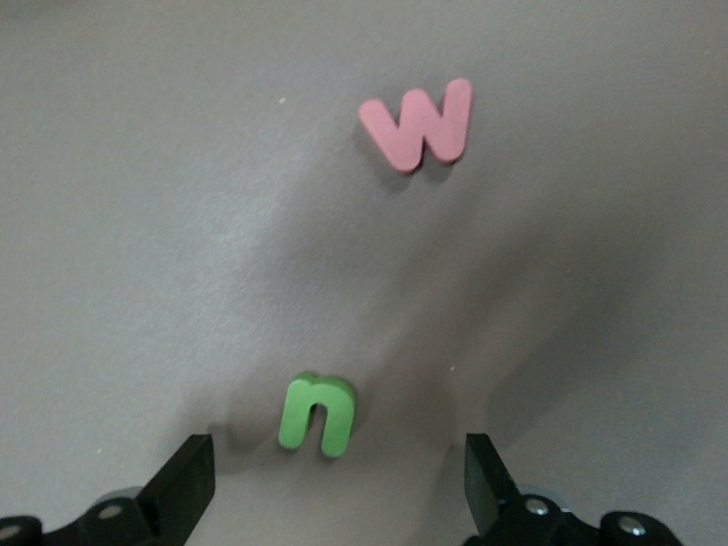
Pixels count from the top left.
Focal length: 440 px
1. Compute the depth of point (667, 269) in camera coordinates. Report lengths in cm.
15.0 centimeters or so.
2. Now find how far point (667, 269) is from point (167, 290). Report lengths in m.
Somewhere around 0.171 meters.
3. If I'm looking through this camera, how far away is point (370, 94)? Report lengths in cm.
Looks like 14.5 centimeters.
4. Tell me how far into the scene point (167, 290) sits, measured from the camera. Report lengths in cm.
Around 15.0 centimeters.
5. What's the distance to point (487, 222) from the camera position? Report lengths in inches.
The camera is 5.9 inches from point (487, 222).
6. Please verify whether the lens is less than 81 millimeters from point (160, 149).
No
